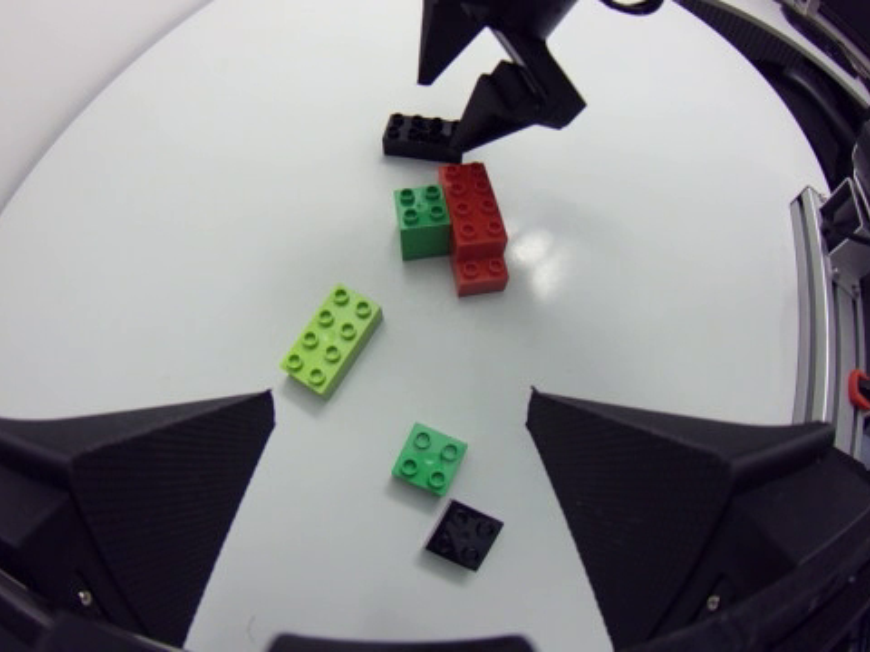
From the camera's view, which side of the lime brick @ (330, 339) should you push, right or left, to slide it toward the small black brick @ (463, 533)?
left

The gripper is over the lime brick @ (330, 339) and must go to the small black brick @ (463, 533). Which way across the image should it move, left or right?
right

